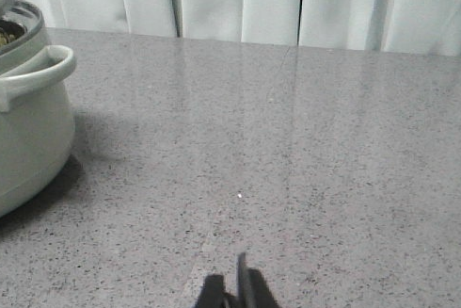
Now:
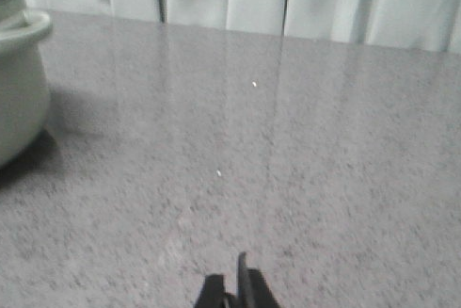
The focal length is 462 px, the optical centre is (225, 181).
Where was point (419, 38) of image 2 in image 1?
[436, 43]
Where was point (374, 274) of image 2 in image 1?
[398, 299]
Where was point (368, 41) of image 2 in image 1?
[384, 49]
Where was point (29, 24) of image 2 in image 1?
[54, 61]
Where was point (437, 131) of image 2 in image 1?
[457, 143]
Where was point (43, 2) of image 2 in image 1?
[62, 22]
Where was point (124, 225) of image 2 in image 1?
[150, 254]
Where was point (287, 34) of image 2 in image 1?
[302, 44]
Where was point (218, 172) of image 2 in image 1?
[239, 195]
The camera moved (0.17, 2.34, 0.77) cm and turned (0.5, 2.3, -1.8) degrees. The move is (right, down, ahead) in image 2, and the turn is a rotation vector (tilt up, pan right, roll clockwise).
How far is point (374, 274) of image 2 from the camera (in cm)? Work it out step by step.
Match in image 1: (398, 299)
Lens distortion: small
With the camera's turn undone = (398, 299) rotated by (-0.5, -2.3, 1.8) degrees = (374, 307)
Disparity in y = 307 - 274 = 33 px
Pixels from centre = 307 - 181 = 126 px
Depth = (focal length · move down - pixels from centre · move ahead) / disparity = (462 · 2.34 - 126 · 0.77) / 33 = (1081.08 - 97.02) / 33 = 984.06 / 33 = 29.8 cm
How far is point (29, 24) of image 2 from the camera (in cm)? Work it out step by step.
Match in image 1: (54, 61)
Lens distortion: small
With the camera's turn undone = (54, 61) rotated by (-0.5, -2.3, 1.8) degrees = (37, 58)
Disparity in y = 58 - 24 = 34 px
Pixels from centre = 58 - 181 = -123 px
Depth = (focal length · move down - pixels from centre · move ahead) / disparity = (462 · 2.34 - (-123) · 0.77) / 34 = (1081.08 - (-94.71)) / 34 = 1175.79 / 34 = 34.6 cm
